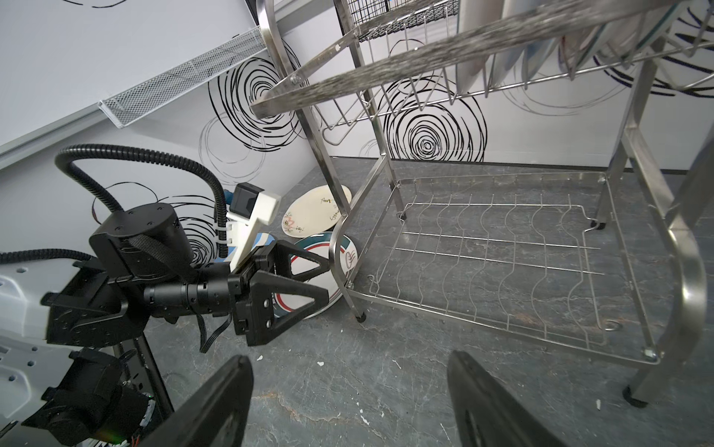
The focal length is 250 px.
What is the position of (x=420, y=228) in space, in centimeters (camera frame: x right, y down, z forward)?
(14.5, 1.2, 50.4)

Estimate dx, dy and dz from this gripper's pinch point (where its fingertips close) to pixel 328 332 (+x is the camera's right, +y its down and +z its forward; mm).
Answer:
(-32, 120, 316)

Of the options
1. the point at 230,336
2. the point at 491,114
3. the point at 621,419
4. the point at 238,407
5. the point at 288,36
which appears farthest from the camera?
the point at 288,36

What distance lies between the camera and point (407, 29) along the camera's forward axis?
1.794 feet

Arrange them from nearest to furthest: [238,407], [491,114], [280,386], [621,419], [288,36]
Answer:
[238,407] → [621,419] → [280,386] → [491,114] → [288,36]

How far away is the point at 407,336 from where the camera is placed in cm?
36.0

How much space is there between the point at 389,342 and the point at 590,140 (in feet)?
1.666

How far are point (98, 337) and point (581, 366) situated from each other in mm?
521

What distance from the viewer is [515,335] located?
0.298 metres

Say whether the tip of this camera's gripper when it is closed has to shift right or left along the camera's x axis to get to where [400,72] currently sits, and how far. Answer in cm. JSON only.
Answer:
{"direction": "right", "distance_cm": 3.5}

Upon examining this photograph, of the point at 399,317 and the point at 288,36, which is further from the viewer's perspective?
the point at 288,36

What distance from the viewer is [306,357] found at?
39.3 centimetres

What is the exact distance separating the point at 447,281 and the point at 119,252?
16.39 inches

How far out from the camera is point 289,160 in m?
0.895

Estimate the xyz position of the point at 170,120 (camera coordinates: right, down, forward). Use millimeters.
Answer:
(-450, -240, 628)

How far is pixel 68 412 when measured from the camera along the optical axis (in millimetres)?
315

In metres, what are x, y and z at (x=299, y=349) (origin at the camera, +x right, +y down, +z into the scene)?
(-0.080, 0.195, 0.406)

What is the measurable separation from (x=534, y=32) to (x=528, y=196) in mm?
422

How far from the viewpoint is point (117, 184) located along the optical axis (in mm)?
576

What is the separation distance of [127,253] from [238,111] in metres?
0.617

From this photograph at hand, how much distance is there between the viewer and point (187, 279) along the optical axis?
274mm

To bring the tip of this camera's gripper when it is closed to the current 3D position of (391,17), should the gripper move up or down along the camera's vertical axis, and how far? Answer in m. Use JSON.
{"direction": "up", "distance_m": 0.308}

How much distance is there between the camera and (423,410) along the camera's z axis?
294 mm

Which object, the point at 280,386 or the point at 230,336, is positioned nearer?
the point at 280,386

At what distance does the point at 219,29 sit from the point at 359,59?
543mm

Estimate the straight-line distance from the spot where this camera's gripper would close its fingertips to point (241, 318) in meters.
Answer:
0.200

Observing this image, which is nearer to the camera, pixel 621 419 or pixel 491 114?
pixel 621 419
